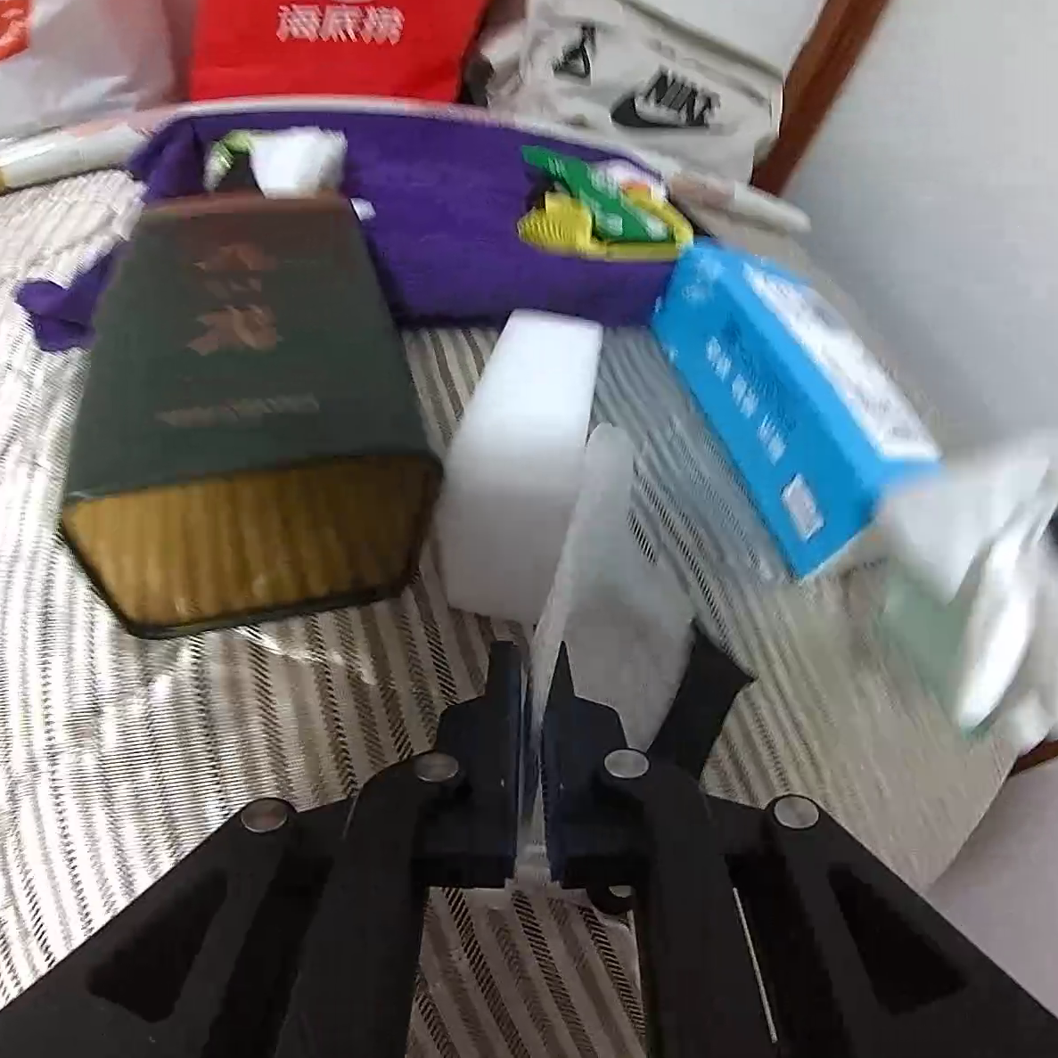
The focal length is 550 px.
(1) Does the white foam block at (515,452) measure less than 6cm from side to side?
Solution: Yes
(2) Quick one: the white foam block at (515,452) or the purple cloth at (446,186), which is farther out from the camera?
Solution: The purple cloth
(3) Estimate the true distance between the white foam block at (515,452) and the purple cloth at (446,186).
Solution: 26.9cm
